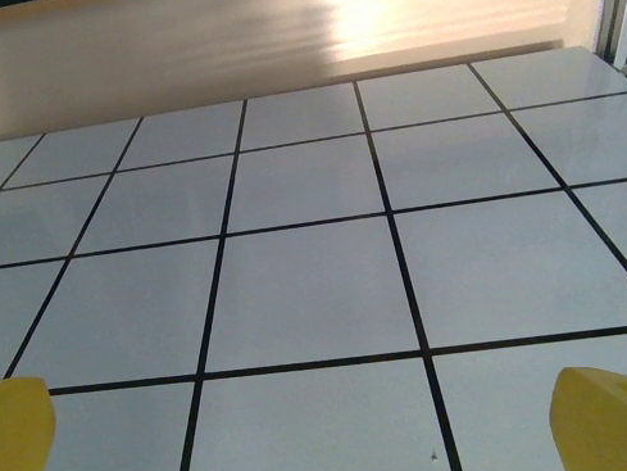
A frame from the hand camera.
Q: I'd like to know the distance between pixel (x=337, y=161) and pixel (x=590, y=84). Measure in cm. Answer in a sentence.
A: distance from pixel (x=337, y=161) to pixel (x=590, y=84) is roughly 20.4 cm
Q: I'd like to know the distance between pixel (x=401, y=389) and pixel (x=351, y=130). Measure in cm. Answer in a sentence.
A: distance from pixel (x=401, y=389) to pixel (x=351, y=130) is roughly 22.4 cm
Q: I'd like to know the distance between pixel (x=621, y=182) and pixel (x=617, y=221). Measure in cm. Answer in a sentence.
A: distance from pixel (x=621, y=182) to pixel (x=617, y=221) is roughly 3.6 cm
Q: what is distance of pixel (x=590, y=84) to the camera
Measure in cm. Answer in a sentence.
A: The estimated depth of pixel (x=590, y=84) from the camera is 38.6 cm.
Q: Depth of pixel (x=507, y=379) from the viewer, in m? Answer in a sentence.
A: The estimated depth of pixel (x=507, y=379) from the camera is 0.207 m.
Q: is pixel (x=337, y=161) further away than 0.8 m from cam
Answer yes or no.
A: no
